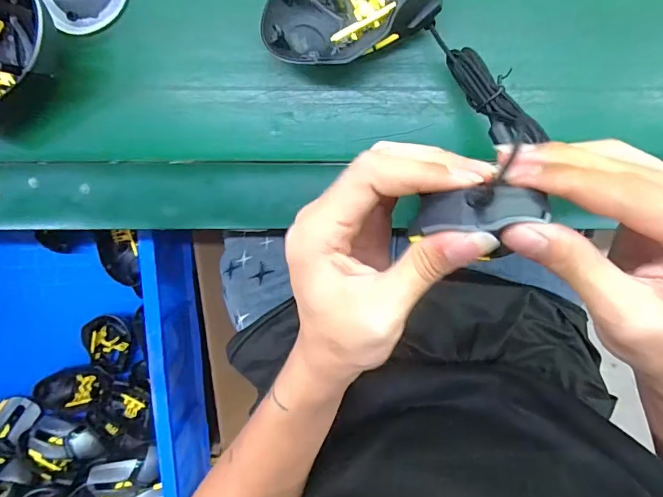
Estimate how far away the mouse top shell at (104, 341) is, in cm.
68.6
